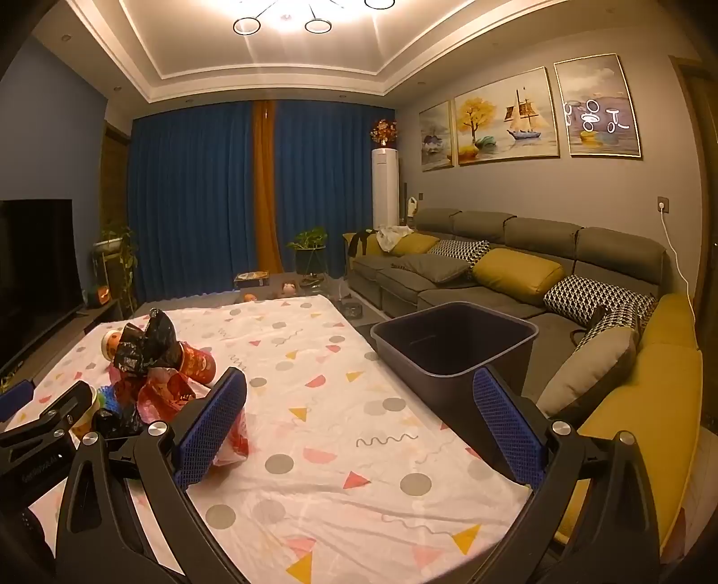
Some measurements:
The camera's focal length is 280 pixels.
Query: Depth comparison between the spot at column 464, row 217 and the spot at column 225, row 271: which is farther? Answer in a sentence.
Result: I think the spot at column 225, row 271.
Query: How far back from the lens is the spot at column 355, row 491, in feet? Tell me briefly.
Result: Close to 0.8 ft.
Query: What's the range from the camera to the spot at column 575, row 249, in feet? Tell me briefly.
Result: 4.5 ft, roughly.
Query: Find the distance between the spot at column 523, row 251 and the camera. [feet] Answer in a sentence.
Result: The spot at column 523, row 251 sits about 5.9 ft away.
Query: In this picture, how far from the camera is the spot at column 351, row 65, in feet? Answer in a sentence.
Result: The spot at column 351, row 65 sits about 8.1 ft away.
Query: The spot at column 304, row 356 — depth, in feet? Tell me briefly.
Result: Approximately 1.6 ft.
